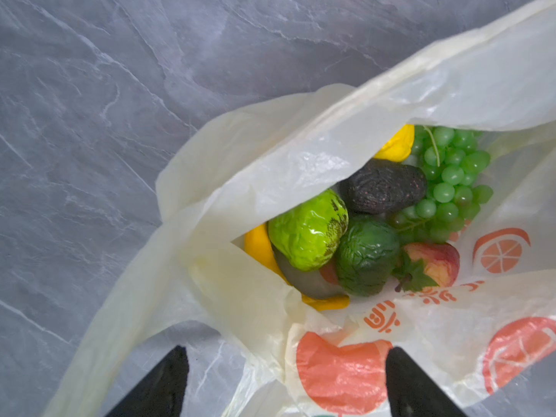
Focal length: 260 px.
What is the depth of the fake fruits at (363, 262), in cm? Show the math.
Actual span ≈ 6.9 cm
Endpoints: (350, 294), (382, 220)
Span in the image = √((382 − 350)² + (294 − 220)²) = 81 px
Depth = focal length × actual span / span in the image = 260 × 6.9 / 81 = 22.1 cm
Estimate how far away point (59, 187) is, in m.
0.257
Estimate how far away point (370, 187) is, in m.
0.236
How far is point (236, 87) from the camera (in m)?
0.297
